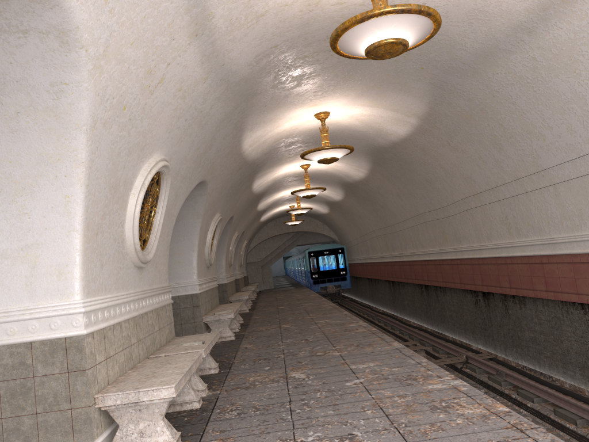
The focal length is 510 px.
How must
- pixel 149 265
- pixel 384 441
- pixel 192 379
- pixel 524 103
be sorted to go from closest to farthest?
pixel 384 441, pixel 192 379, pixel 149 265, pixel 524 103

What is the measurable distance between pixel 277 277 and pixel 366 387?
5261cm

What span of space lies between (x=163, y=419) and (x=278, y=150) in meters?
8.18

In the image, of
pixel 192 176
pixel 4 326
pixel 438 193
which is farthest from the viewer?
pixel 438 193

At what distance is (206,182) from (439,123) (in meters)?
4.09

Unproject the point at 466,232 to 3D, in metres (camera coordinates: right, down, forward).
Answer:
(3.58, 0.23, 10.64)

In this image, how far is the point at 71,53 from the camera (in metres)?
3.14

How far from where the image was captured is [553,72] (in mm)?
5762

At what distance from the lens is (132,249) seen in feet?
16.7

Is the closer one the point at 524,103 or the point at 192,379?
the point at 192,379

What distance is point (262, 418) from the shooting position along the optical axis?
445cm

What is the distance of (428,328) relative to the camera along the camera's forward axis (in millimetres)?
14411

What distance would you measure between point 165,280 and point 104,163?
10.2 feet

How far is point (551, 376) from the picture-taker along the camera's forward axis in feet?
26.4

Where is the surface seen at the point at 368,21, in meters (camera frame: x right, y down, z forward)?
(0.62, -1.67, 4.28)

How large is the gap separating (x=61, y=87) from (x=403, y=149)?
27.7 feet

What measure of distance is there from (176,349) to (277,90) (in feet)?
12.8

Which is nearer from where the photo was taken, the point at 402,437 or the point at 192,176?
the point at 402,437

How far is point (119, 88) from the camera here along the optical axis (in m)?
3.84

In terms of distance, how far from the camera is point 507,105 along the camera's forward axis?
6918 millimetres

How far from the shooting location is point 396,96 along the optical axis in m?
8.37

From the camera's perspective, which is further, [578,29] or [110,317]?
[578,29]

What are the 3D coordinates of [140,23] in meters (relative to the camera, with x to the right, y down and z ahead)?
(-1.08, -1.39, 3.59)
